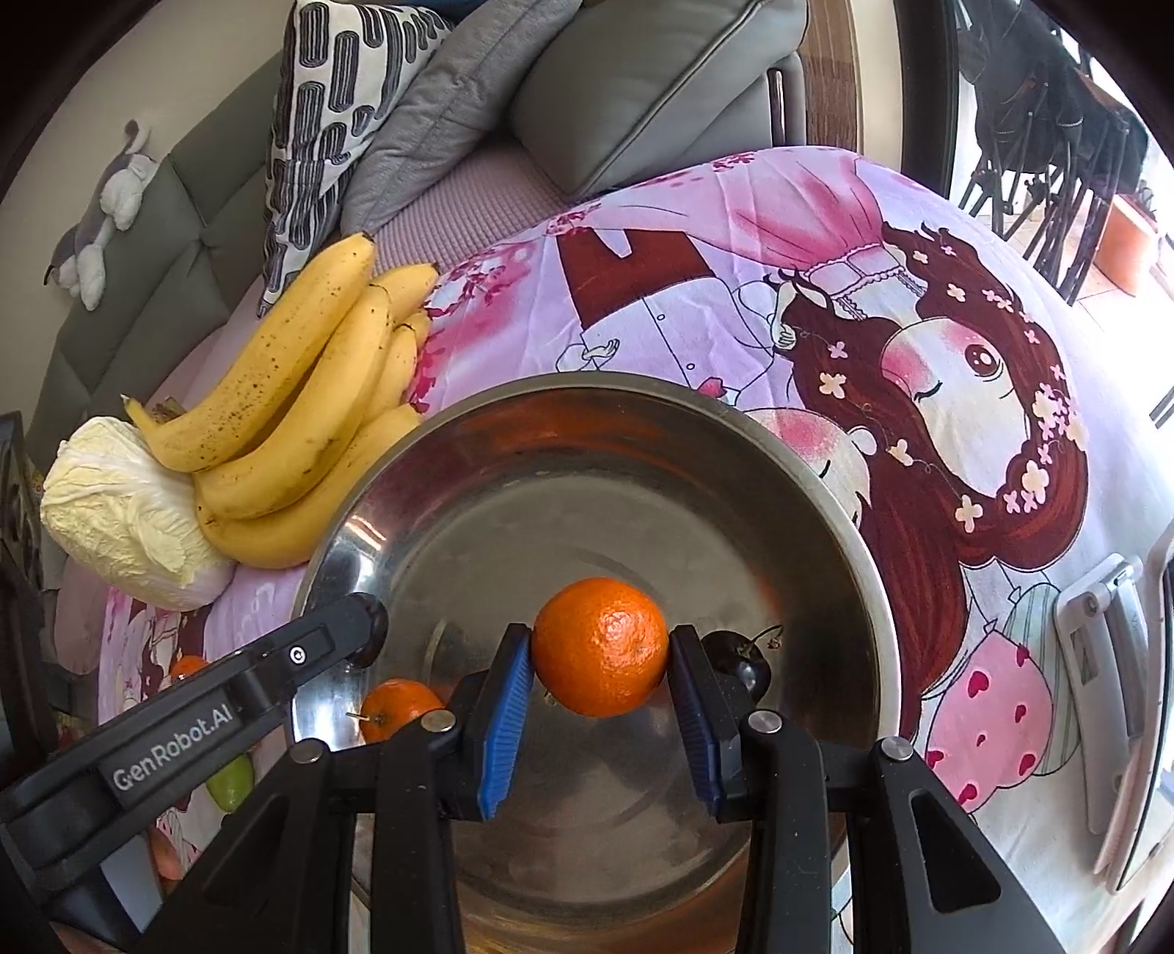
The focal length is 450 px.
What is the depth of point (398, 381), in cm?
23.6
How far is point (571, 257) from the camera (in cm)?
26.1
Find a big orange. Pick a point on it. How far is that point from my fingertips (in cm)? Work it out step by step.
Where the fingertips would meet: at (599, 642), depth: about 12.9 cm
Big orange: at (600, 646), depth: about 10.5 cm
Ahead = object depth - fingertip depth = 10.5 - 12.9 = -2.4 cm
Right of the fingertips: about 0.0 cm
Down from the fingertips: about -0.6 cm
Distance = sqrt(ahead^2 + right^2 + down^2) = sqrt((-2.4)^2 + 0.0^2 + (-0.6)^2) = 2.5 cm
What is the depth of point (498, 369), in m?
0.234
